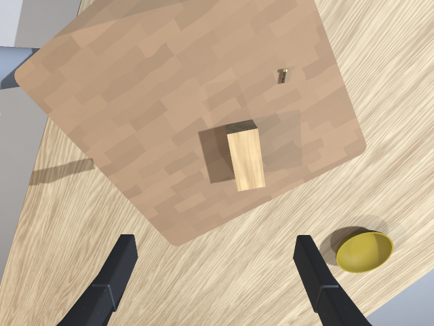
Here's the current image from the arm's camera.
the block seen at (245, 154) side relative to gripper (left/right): Right
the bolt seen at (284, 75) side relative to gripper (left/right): Right
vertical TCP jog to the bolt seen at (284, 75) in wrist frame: 3.1 inches up
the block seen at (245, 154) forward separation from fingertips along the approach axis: 8.3 inches
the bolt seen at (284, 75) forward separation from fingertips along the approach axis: 10.0 inches
